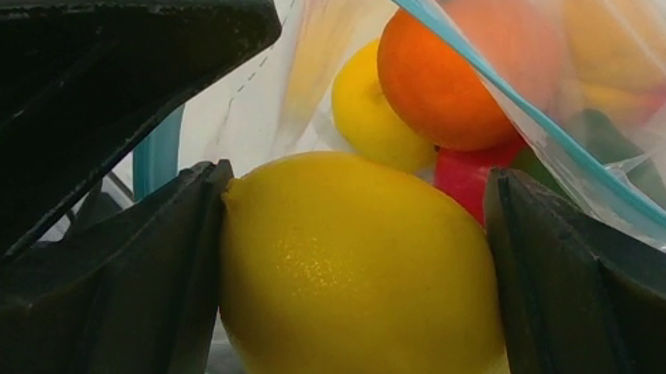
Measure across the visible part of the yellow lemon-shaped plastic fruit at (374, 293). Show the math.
Real size ~ 5.8 cm
Edge pixels: (221, 293), (496, 293)
Apparent size = 496 - 221 = 275 px
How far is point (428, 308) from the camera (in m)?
0.115
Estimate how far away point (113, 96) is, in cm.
11.1
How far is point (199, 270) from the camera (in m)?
0.116
